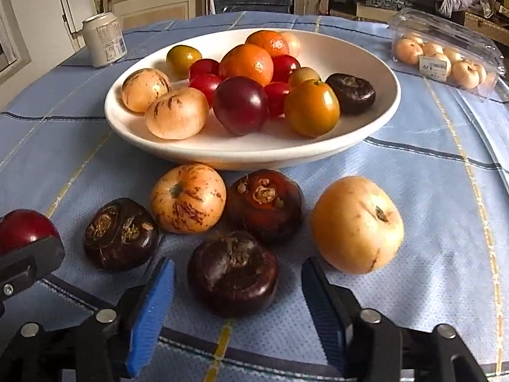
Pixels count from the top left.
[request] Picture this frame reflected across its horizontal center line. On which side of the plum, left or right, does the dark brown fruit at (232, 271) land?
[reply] right
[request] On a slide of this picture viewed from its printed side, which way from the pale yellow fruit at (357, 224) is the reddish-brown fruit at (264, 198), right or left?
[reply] left
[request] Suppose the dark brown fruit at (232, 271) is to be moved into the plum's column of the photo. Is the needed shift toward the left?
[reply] yes
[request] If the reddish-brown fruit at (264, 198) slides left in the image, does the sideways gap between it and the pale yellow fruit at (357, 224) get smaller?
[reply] no
